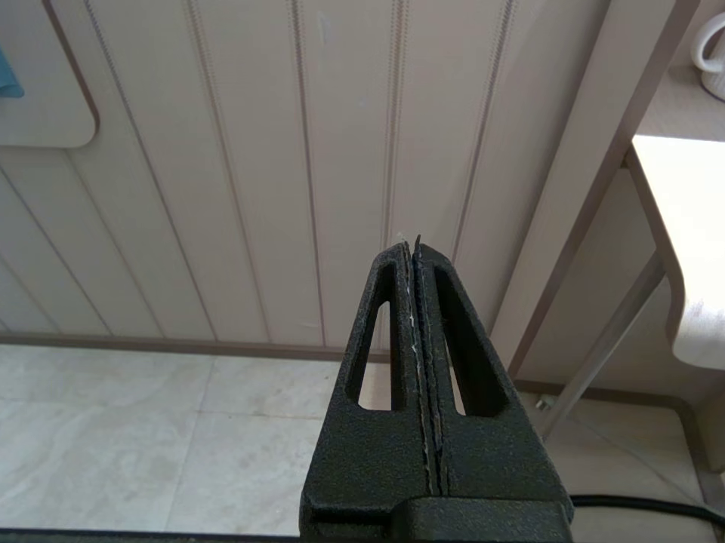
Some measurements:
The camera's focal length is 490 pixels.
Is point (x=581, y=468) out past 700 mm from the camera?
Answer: Yes.
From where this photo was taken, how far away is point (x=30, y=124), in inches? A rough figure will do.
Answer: Approximately 27 in.
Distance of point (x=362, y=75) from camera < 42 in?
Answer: Yes.
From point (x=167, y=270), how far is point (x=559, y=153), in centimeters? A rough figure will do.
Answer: Around 70 cm.
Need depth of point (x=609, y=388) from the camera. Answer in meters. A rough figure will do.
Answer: Roughly 1.06 m from the viewpoint.
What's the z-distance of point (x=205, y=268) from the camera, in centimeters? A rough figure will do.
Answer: The camera is 91 cm from point (x=205, y=268).
